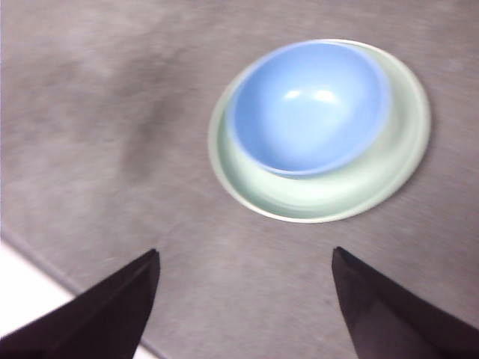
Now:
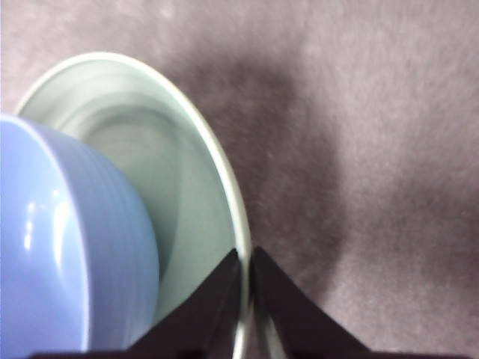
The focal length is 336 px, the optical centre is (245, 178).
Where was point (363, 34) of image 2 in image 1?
[328, 24]
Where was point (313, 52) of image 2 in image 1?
[307, 26]
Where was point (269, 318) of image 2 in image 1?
on the gripper
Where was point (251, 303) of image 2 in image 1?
on the gripper
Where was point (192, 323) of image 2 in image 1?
on the gripper
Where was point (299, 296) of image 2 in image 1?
on the gripper
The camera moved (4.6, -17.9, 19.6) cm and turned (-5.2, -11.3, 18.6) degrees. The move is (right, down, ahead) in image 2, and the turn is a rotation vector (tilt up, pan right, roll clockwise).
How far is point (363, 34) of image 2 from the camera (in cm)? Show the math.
Match in image 1: (328, 24)
Lens distortion: small
Without the rotation = (328, 24) rotated by (5.2, 11.3, -18.6) degrees = (341, -57)
Parallax in y = -57 - 34 = -91 px
Pixels from centre = -57 - 178 = -235 px
Depth = (focal length * move down - pixels from centre * move ahead) / parallax = (336 * (-17.9) - (-235) * 19.6) / (-91) = (-6014.4 - (-4606)) / (-91) = -1408.4 / (-91) = 15.5 cm
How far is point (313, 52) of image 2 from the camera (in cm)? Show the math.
Match in image 1: (307, 26)
Lens distortion: small
Without the rotation = (307, 26) rotated by (5.2, 11.3, -18.6) degrees = (319, -44)
Parallax in y = -44 - 52 = -96 px
Pixels from centre = -44 - 178 = -222 px
Depth = (focal length * move down - pixels from centre * move ahead) / parallax = (336 * (-17.9) - (-222) * 19.6) / (-96) = (-6014.4 - (-4351.2)) / (-96) = -1663.2 / (-96) = 17.3 cm
